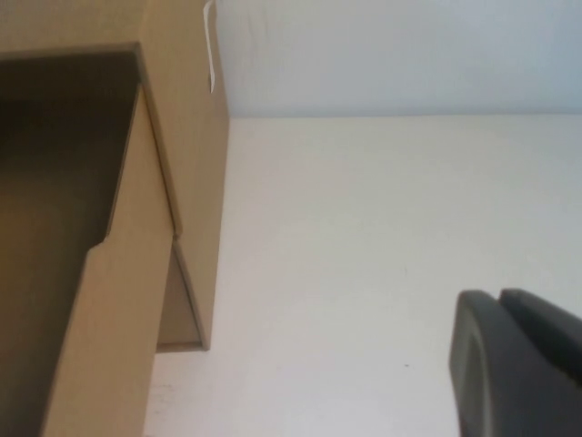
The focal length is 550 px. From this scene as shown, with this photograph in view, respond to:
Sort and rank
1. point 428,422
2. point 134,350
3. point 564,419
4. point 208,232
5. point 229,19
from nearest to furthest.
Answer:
point 564,419 < point 134,350 < point 428,422 < point 208,232 < point 229,19

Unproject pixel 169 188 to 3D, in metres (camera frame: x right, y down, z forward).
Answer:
(-0.073, -0.024, 0.351)

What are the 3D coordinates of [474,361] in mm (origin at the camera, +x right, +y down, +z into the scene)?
(35, 25, 101)

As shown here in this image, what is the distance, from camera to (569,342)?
0.090 meters

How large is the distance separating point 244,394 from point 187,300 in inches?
3.59

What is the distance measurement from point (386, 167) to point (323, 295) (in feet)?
0.672

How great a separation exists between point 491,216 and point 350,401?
0.862ft

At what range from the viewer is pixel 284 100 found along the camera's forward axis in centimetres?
72.6

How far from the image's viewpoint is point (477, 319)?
0.328 ft

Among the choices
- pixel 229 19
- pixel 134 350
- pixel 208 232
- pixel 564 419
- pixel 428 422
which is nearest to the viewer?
pixel 564 419

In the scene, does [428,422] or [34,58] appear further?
[428,422]

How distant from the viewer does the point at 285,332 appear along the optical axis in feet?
1.617

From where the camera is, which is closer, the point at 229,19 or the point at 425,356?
the point at 425,356

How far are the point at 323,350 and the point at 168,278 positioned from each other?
0.502 feet

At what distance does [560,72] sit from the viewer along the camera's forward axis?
2.224 ft

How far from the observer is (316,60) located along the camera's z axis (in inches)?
26.85

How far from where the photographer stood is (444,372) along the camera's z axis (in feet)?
1.494

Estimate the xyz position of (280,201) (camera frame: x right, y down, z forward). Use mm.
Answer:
(-4, -26, 619)

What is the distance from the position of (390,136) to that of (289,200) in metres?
0.171

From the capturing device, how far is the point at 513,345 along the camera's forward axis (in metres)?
0.089

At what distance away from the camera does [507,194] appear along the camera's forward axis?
1.975 ft

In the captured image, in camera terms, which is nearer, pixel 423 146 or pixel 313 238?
pixel 313 238

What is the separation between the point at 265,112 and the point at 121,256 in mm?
506
